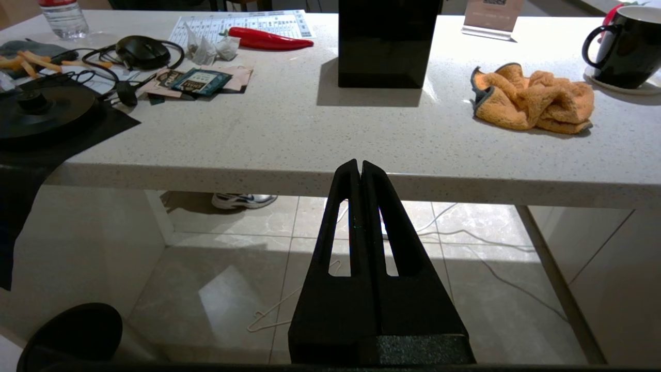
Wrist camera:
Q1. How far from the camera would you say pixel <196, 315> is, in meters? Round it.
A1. In camera coordinates, pixel <196, 315> has a depth of 1.27 m.

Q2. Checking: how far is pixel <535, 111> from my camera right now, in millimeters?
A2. Pixel <535, 111> has a depth from the camera of 429 mm.

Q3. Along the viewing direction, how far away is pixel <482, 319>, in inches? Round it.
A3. The distance from the camera to pixel <482, 319> is 49 in.

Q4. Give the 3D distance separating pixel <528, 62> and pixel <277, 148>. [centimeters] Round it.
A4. Measured in 3D, the distance from pixel <528, 62> to pixel <277, 148> is 50 cm.

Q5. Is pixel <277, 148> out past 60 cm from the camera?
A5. No

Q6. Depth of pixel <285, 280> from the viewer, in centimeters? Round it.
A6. In this image, the depth of pixel <285, 280> is roughly 137 cm.

